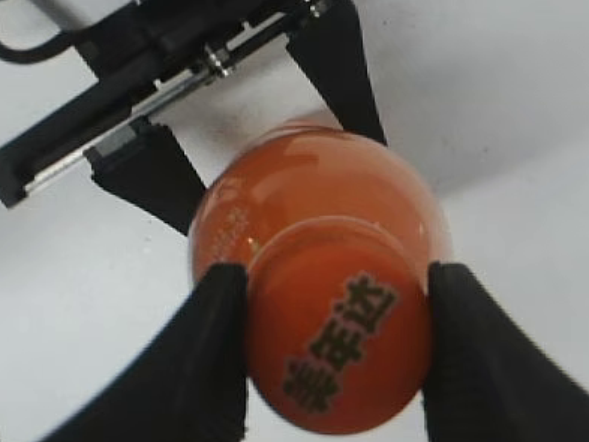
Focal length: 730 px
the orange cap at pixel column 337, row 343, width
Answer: roughly 0.026 m
